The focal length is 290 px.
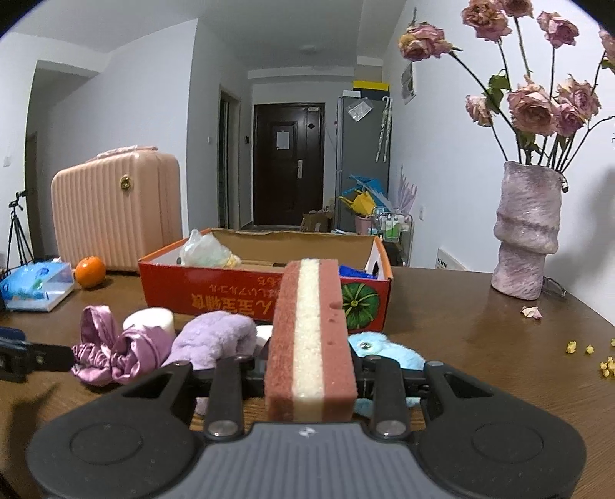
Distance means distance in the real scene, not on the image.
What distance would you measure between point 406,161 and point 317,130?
2.716 metres

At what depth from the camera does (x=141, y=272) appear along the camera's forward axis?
0.349m

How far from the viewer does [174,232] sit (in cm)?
55.3

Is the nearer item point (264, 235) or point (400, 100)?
point (264, 235)

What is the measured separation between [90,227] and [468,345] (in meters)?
0.683

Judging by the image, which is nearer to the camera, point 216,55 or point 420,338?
point 420,338

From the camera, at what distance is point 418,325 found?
35.0 centimetres

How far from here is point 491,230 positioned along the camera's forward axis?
2.900 feet

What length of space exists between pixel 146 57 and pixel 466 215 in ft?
11.082

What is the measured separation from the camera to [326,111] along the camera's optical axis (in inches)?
164.14

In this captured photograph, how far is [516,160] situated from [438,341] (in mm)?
774

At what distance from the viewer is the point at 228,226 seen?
390.3 cm

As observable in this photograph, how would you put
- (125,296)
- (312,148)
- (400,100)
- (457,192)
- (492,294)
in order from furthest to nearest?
(312,148)
(400,100)
(457,192)
(492,294)
(125,296)

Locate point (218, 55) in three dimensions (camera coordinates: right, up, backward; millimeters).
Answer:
(-1099, 2734, -2602)

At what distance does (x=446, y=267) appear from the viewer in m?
1.290

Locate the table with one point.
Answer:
(481, 346)

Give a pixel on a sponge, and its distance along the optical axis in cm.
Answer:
(310, 338), 10.7 cm

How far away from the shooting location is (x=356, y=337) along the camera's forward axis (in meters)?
0.254

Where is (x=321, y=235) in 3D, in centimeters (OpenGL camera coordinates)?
(2.4, 7.7, -52.6)
